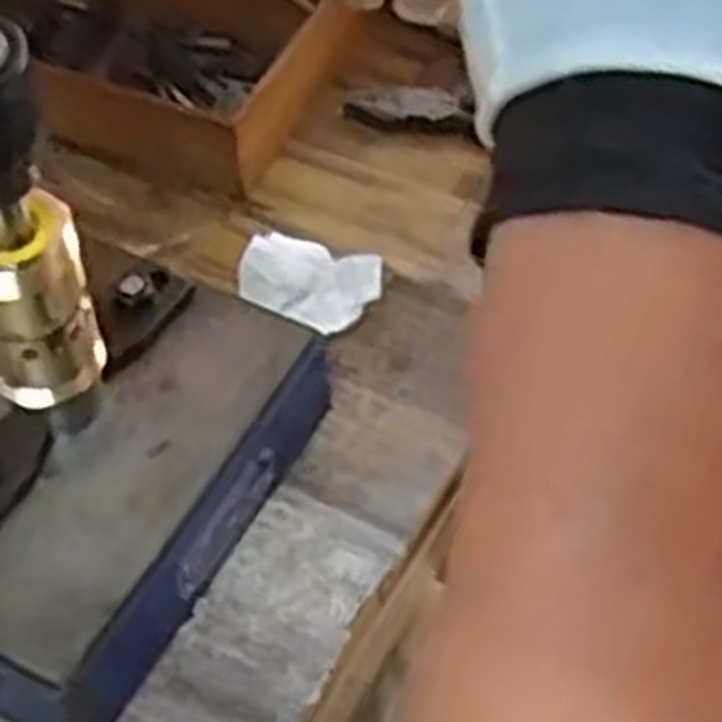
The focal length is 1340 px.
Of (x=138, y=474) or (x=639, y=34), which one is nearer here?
(x=639, y=34)

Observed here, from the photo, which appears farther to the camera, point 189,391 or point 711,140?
point 189,391

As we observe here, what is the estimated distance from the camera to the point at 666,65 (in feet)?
0.967

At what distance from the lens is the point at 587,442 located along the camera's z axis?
265mm

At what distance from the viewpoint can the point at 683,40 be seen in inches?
11.53

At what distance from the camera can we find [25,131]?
0.401 m

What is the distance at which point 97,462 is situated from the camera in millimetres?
490

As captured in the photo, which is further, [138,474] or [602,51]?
[138,474]

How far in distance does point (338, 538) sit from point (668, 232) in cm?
27.2

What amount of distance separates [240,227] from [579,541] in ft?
1.287

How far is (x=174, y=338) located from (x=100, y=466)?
2.49 inches

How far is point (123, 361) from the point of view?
0.516 m

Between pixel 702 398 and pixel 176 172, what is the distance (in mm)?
421

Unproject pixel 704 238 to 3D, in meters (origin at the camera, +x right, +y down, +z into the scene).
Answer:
(0.072, -0.026, 0.286)

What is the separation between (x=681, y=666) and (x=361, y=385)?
1.048 ft

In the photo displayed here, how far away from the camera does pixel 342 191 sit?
2.134 feet

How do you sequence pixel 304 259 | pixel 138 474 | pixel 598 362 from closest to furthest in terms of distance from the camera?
pixel 598 362, pixel 138 474, pixel 304 259

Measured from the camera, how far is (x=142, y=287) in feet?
1.717

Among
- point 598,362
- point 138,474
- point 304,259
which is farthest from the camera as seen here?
point 304,259

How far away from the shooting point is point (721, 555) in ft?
0.884

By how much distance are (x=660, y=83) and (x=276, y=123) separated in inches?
13.82

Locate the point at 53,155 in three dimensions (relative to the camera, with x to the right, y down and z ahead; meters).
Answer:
(-0.151, -0.101, 0.650)

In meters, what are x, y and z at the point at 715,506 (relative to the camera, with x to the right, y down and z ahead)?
(0.070, 0.028, 0.270)
